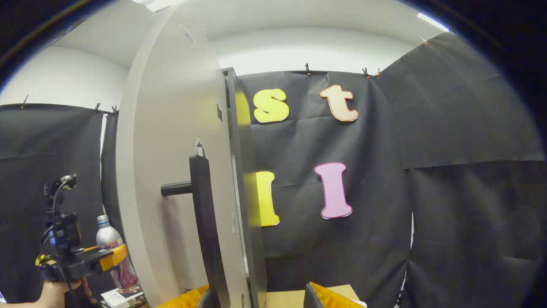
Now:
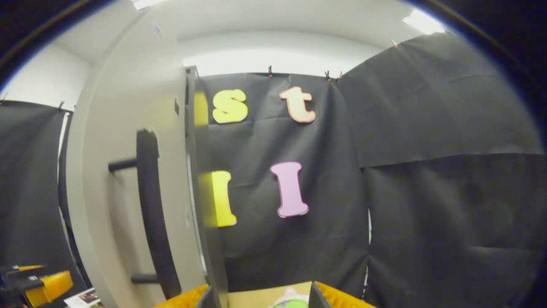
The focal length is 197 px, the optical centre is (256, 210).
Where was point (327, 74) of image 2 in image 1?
[364, 71]
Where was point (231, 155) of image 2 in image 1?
[275, 155]
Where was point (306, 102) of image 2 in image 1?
[347, 100]
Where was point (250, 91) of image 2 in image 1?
[289, 90]
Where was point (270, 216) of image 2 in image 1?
[313, 217]
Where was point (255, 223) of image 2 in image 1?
[298, 223]
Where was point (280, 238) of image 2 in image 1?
[322, 239]
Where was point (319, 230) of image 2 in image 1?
[361, 232]
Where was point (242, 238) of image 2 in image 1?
[285, 239]
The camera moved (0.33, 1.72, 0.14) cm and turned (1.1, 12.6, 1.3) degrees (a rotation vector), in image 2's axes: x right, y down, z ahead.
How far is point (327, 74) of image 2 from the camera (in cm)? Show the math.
In image 1: (364, 71)
Lens distortion: too large to triangulate
Depth by eye ≈ 82.7 cm
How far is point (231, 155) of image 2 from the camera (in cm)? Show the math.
In image 1: (275, 155)
Lens distortion: too large to triangulate
Depth by eye ≈ 89.0 cm
